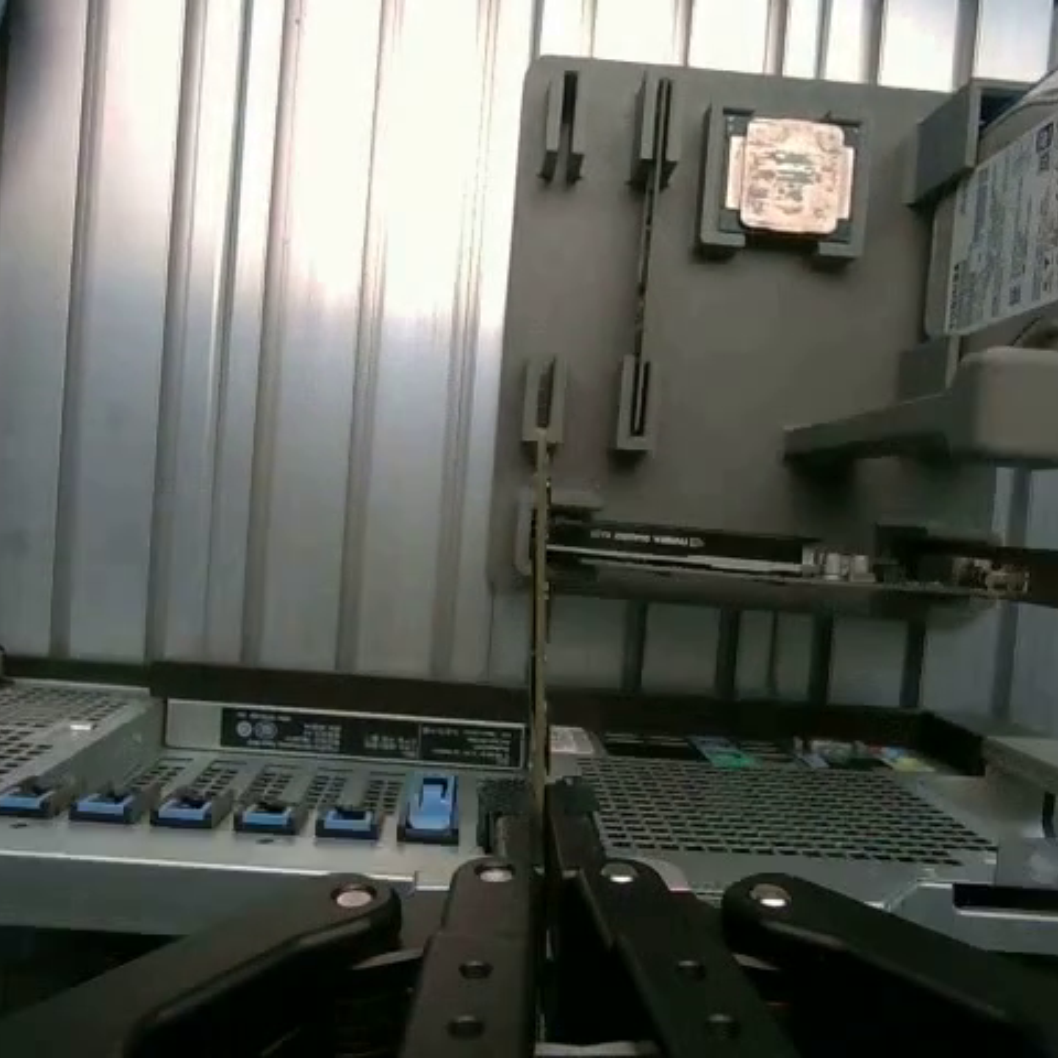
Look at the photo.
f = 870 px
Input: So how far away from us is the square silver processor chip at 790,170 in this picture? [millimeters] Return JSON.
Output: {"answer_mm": 336}
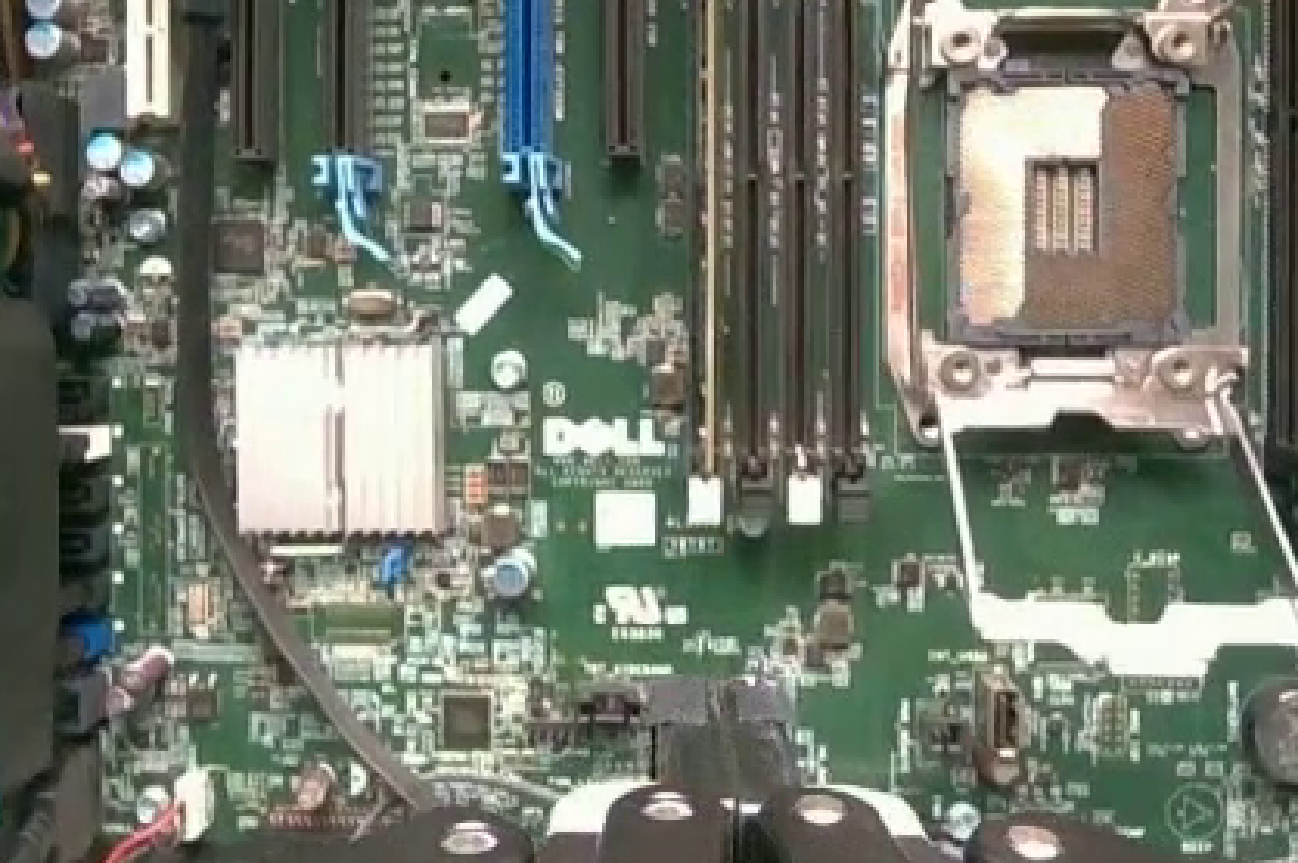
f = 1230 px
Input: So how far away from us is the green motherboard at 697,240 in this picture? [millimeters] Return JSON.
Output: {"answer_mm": 270}
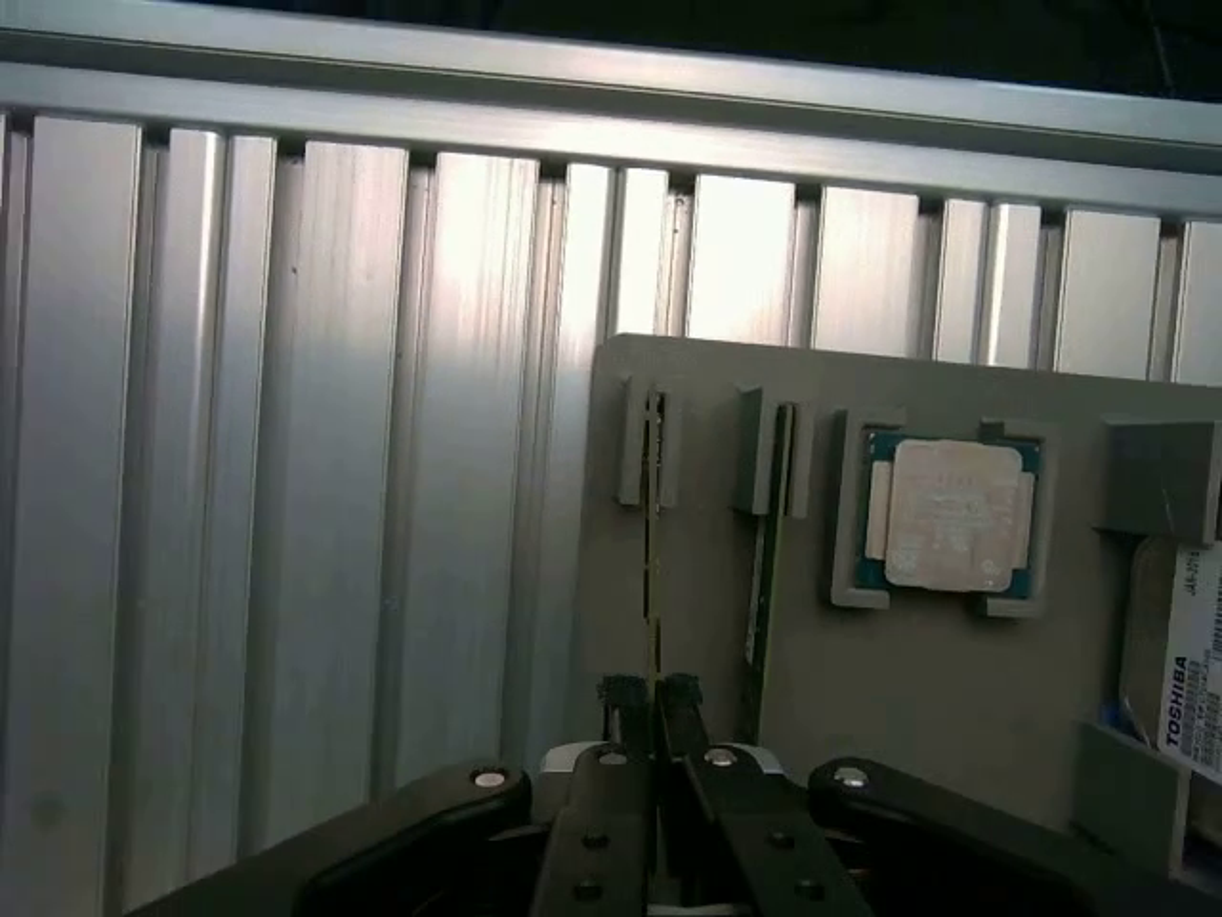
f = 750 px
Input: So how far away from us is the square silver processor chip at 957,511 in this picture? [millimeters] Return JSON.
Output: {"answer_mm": 215}
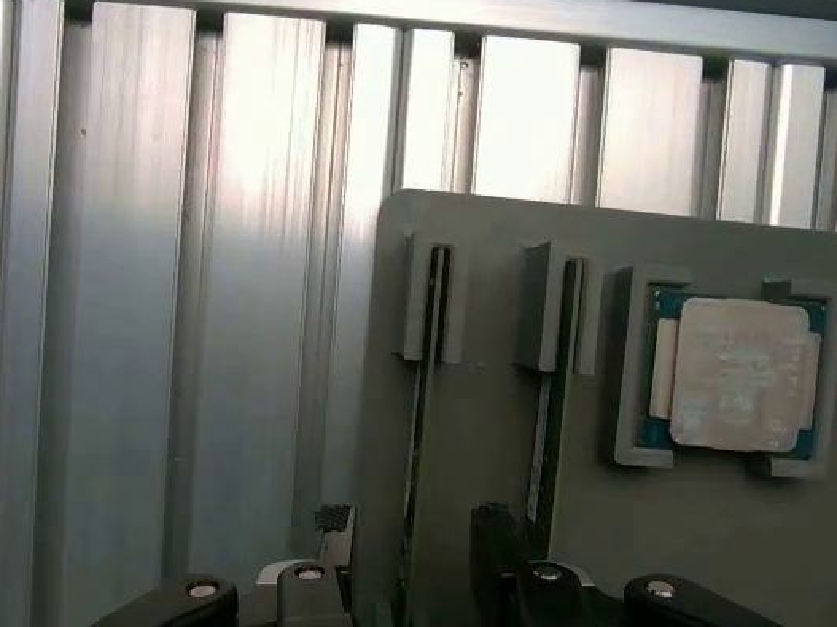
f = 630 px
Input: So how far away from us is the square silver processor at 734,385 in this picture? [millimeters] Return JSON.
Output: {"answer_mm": 178}
